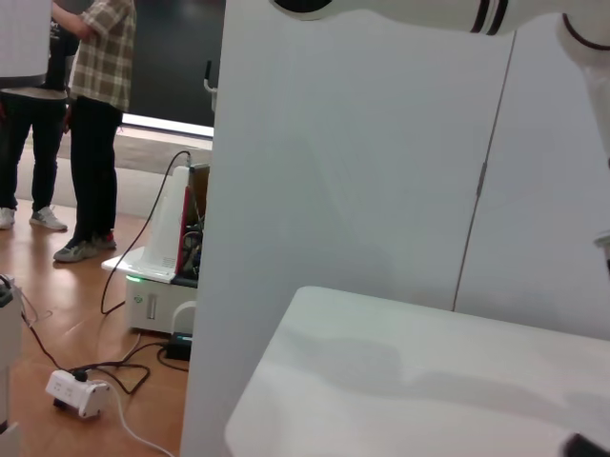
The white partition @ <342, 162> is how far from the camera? 75.5 centimeters
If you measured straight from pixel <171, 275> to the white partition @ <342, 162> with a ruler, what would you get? 146.6 centimeters
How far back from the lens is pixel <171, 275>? 209.1 centimeters
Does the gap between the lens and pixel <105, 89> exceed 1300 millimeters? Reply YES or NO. YES
